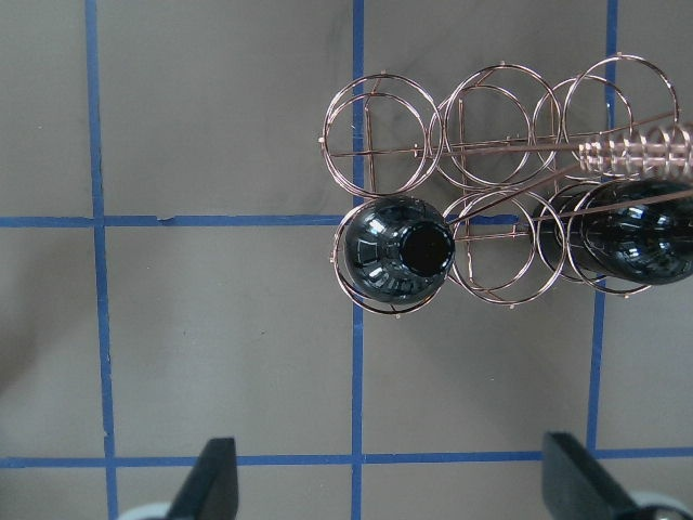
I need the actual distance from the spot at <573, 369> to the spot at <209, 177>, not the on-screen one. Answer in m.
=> My estimate is 0.402 m.
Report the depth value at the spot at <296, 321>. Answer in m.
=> 0.485 m or so.
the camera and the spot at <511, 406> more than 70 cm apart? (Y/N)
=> N
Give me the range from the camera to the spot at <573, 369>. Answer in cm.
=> 49.9 cm, roughly.
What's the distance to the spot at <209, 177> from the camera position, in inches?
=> 18.4 in or so.
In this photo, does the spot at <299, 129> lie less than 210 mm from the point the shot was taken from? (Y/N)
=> N
